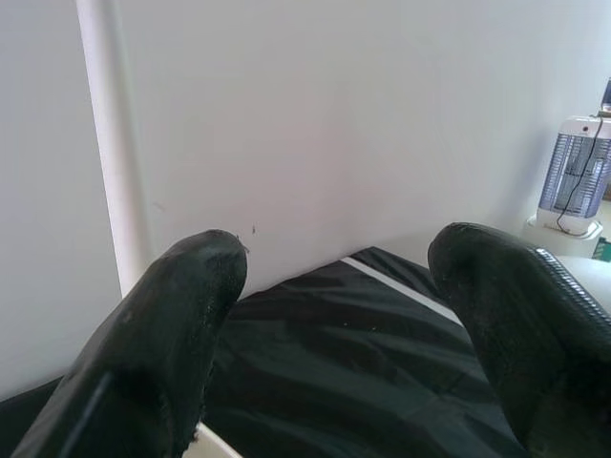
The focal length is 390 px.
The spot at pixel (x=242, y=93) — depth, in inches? Somewhere near 21.5in.
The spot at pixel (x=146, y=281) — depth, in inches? Somewhere near 2.8in.
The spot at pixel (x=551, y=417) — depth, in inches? Somewhere near 2.5in.
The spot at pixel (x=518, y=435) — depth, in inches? Somewhere near 2.7in.
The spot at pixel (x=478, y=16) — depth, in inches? Somewhere near 32.3in.
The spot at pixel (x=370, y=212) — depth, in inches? Somewhere near 32.9in.
